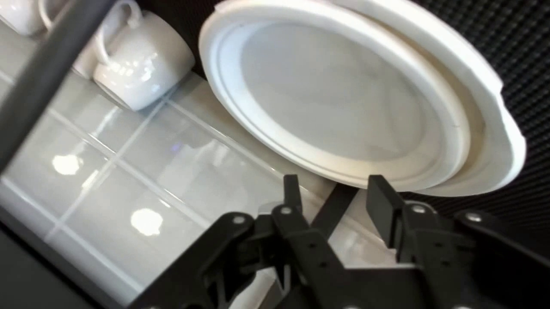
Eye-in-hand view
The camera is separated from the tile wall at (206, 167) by forty-one centimetres.
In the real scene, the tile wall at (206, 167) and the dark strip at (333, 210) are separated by seventeen centimetres, point to point.
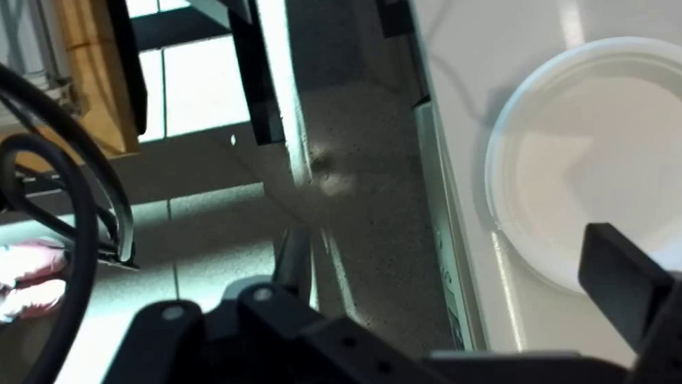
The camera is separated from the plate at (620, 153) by forty-two centimetres.
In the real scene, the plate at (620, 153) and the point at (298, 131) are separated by one hundred one centimetres, point to point.
